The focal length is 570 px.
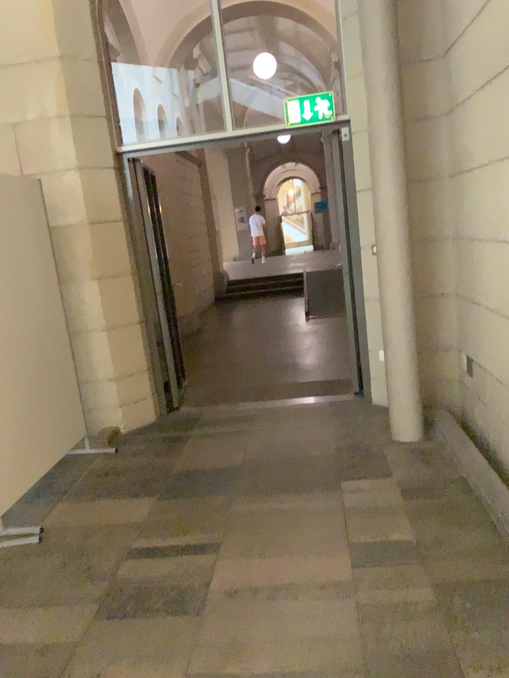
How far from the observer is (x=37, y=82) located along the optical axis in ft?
13.2

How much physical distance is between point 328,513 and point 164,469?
1.25m

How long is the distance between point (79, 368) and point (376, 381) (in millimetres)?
2255

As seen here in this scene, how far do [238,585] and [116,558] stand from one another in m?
0.65

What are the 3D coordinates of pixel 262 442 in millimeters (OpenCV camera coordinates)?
(48, 730, 3924)

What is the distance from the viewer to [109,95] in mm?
4215

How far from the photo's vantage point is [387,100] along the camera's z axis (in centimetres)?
331

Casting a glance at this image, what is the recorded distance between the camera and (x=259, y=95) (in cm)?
438

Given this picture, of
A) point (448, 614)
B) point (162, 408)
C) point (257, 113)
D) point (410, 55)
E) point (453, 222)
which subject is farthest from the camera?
point (162, 408)

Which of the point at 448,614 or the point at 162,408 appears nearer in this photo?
the point at 448,614

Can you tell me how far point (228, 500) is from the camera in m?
3.12

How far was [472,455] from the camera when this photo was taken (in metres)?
3.16

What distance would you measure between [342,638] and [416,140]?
3257mm

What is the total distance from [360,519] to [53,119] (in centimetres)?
341

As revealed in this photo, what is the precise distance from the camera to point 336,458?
3525 mm

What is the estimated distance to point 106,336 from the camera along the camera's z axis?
4340 millimetres

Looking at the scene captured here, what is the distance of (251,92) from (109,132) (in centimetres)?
114

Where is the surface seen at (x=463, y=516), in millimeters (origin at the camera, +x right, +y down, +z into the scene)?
(998, 860, 2711)

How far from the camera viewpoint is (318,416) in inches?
171

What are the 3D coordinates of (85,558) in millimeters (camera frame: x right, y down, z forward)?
(-813, 1057, 2697)

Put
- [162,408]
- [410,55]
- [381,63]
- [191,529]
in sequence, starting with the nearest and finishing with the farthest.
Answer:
[191,529]
[381,63]
[410,55]
[162,408]

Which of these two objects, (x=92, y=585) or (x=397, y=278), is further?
(x=397, y=278)

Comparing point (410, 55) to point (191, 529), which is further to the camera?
point (410, 55)
